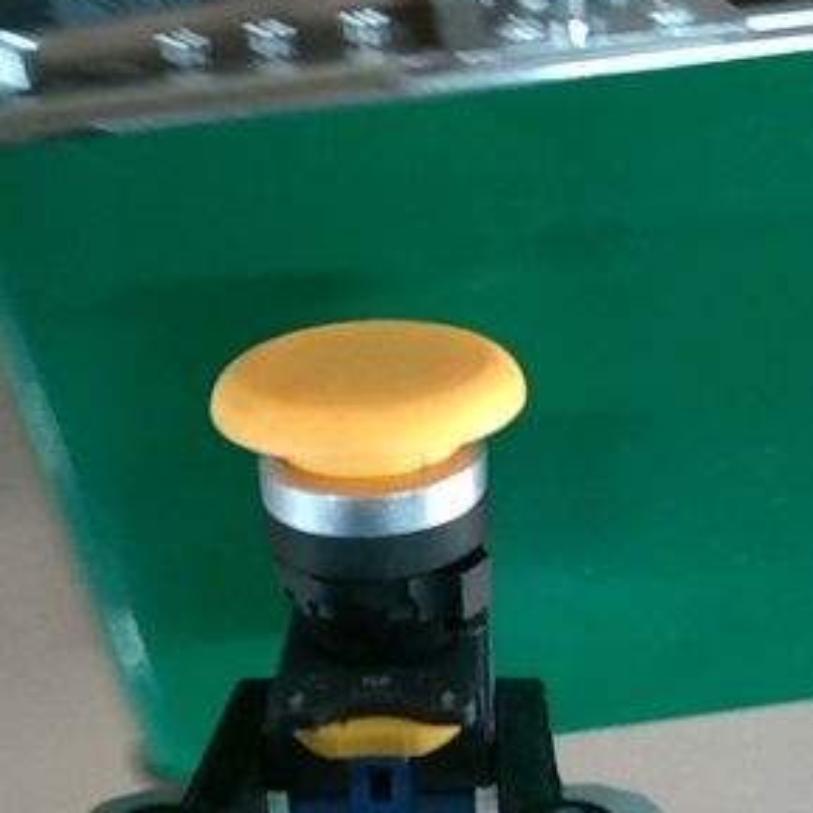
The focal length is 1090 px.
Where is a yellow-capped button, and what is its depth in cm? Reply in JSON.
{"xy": [383, 395], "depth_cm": 13.0}
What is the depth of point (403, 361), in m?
0.141
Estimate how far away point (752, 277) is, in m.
0.190
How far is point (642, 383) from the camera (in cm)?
19.9
